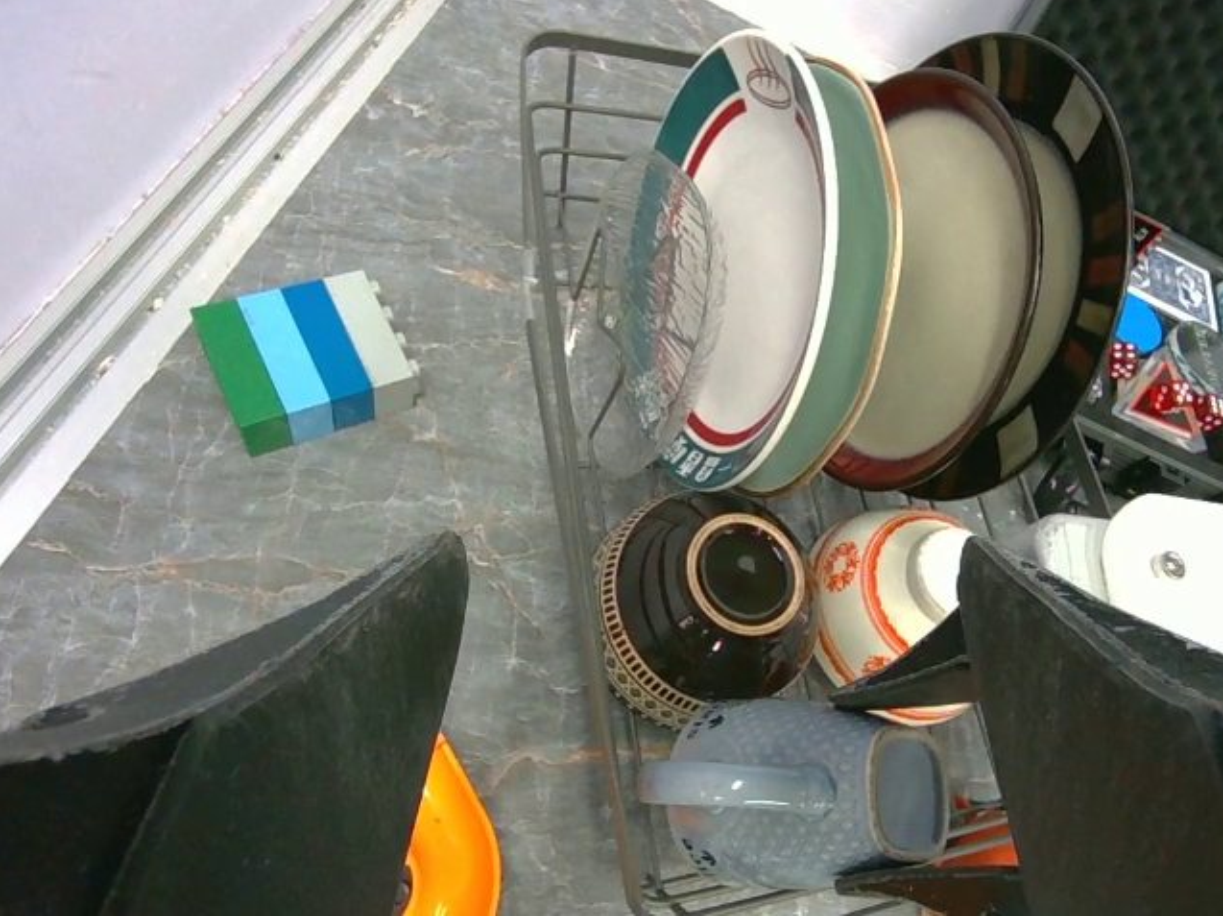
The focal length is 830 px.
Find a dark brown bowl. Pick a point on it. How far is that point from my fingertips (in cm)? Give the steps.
Where the fingertips would meet: at (718, 561), depth ≈ 14.9 cm
Dark brown bowl: at (701, 569), depth ≈ 33.5 cm
Ahead = object depth - fingertip depth = 33.5 - 14.9 = 18.6 cm
Right of the fingertips ≈ -0.9 cm
Down from the fingertips ≈ 2.6 cm
Total distance = √(ahead² + right² + down²) = √(18.6² + (-0.9)² + 2.6²) = 18.8 cm
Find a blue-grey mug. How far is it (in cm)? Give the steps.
Pixel: (797, 790)
Opposite edges: (640, 794), (947, 794)
Size in pixels = 947 - 640 = 307 px
Real size ≈ 10.0 cm
Depth = focal length × real size / size in pixels = 830 × 10.0 / 307 = 27.0 cm
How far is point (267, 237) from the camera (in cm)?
42.7
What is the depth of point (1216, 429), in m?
0.540
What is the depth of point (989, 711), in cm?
13.4
